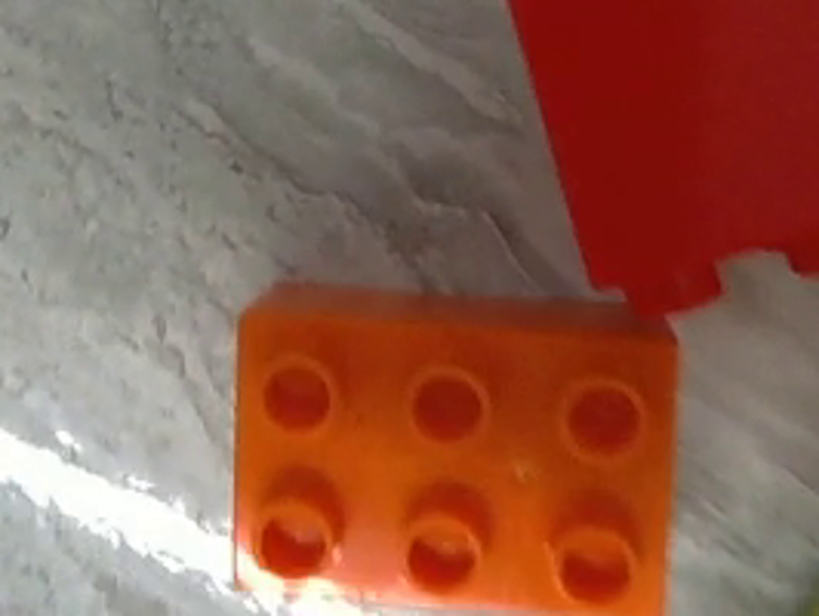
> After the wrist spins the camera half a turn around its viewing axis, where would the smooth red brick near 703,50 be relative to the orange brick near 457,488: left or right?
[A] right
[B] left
[B] left
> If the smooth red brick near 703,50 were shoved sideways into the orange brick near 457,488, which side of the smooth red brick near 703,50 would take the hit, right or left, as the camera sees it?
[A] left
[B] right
[A] left
